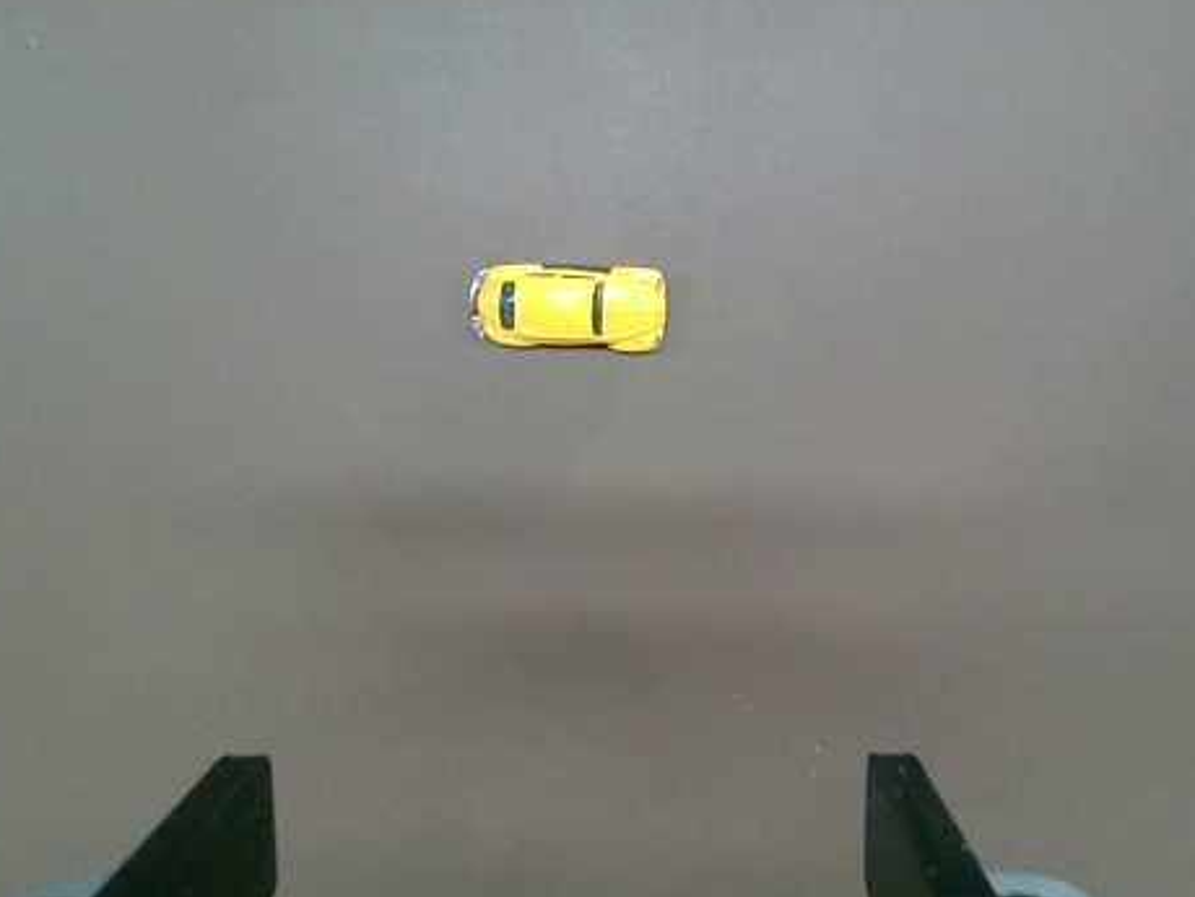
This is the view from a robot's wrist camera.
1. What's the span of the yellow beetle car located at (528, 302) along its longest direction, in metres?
0.108 metres.
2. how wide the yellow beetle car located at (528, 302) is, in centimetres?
4.4 centimetres.
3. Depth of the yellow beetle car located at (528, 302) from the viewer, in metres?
0.548 metres.
